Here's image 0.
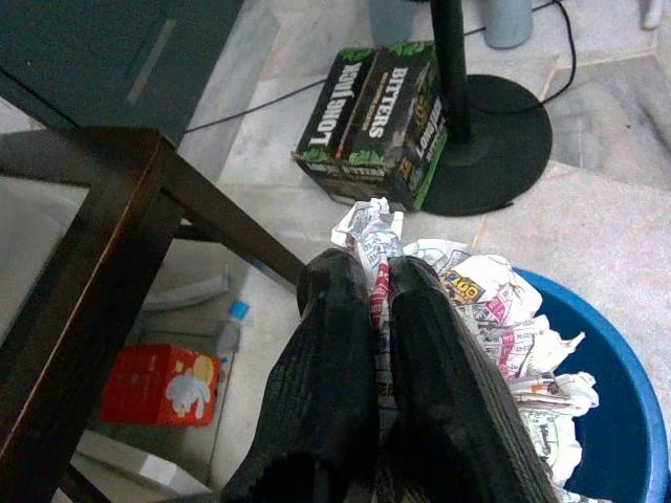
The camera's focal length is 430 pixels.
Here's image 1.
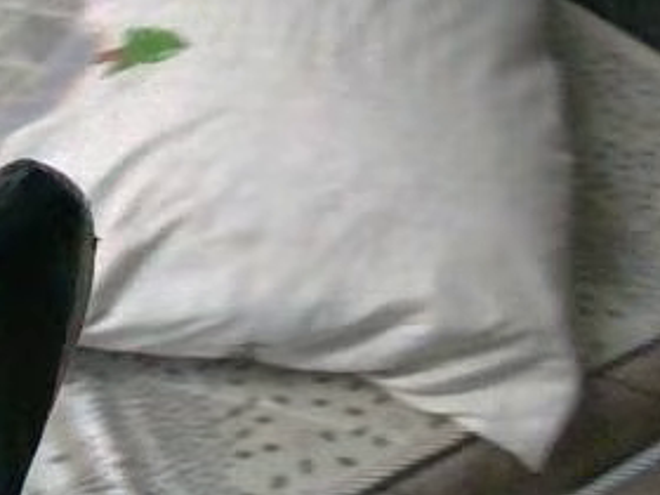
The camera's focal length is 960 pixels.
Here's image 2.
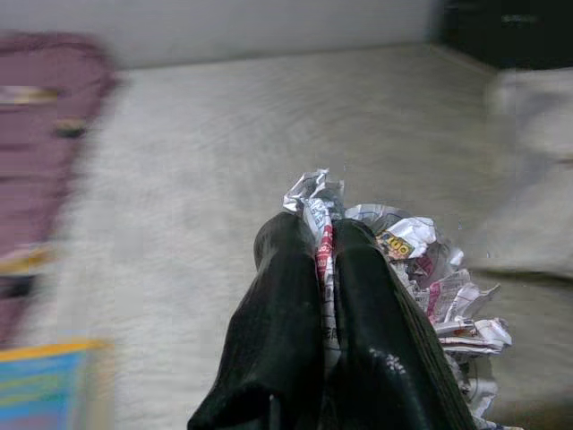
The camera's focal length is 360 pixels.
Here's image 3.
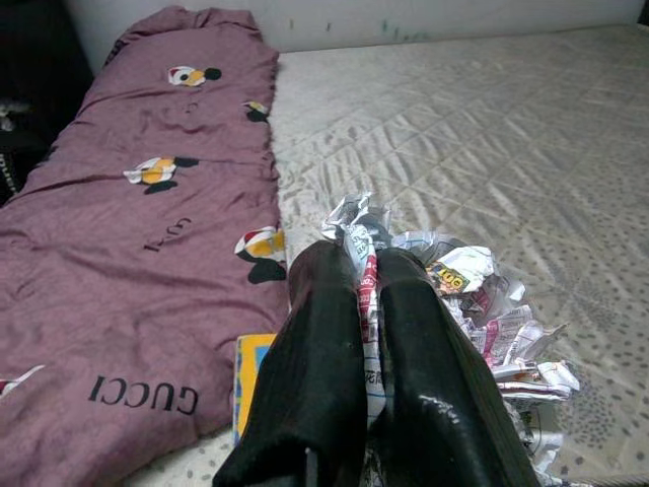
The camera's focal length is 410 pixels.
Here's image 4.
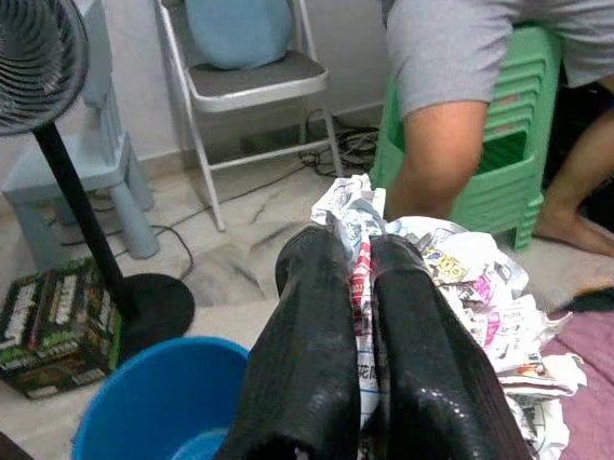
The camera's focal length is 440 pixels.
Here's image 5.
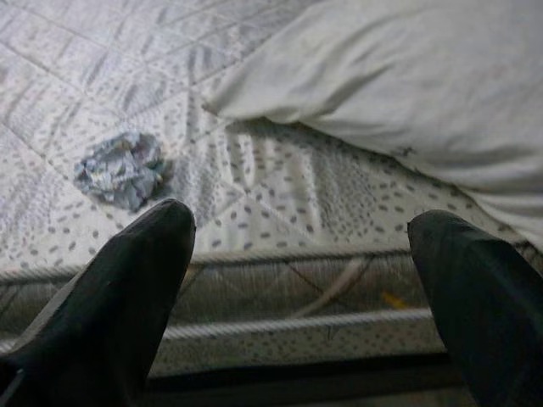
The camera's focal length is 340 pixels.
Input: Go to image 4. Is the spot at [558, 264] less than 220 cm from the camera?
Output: Yes.
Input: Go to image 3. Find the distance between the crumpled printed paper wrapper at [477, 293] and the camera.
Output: 10.0 cm.
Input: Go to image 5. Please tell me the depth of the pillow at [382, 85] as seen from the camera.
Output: 29.4 cm.
